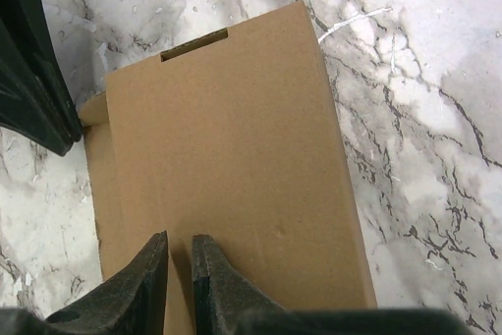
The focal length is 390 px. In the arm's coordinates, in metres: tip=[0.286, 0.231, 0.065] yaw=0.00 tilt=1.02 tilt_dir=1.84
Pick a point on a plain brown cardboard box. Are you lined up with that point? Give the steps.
Plain brown cardboard box: pixel (219, 144)
Going straight down, the gripper lands at: (186, 240)
Error right in the image ≈ 0.015 m
Error up in the image ≈ 0.036 m
Image right, in the arm's axes = (cos(yaw), sin(yaw)) = (cos(0.00), sin(0.00)) = (1.000, 0.000)
Image up, in the arm's axes = (-sin(yaw), cos(yaw)) = (0.000, 1.000)
Move = error right × image right + error up × image up = 0.015 × (1.000, 0.000) + 0.036 × (0.000, 1.000) = (0.015, 0.036) m
Goal = tip + move = (0.286, 0.231) + (0.015, 0.036) = (0.301, 0.267) m
Length of the move = √(0.015² + 0.036²) = 0.039 m
Lined up (within 0.02 m)? 0.039 ≥ 0.02, so no
